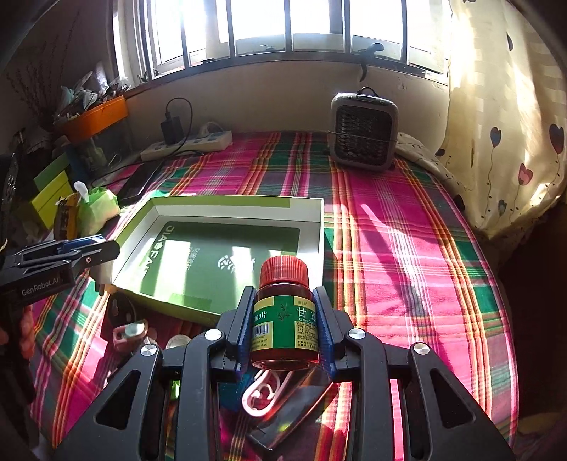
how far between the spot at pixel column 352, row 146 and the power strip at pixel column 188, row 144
369 mm or so.
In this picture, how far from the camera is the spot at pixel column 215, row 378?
Looks like 66 mm.
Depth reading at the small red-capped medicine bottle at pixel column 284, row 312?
93 mm from the camera.
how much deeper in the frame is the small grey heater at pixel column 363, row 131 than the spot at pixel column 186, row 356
The small grey heater at pixel column 363, row 131 sits 244 mm further back.
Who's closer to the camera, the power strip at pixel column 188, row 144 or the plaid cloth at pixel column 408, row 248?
The plaid cloth is in front.
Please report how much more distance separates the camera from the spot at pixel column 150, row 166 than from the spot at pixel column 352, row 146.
Something like 87 mm.
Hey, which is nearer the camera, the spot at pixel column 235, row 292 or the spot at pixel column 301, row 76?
Closer: the spot at pixel column 235, row 292
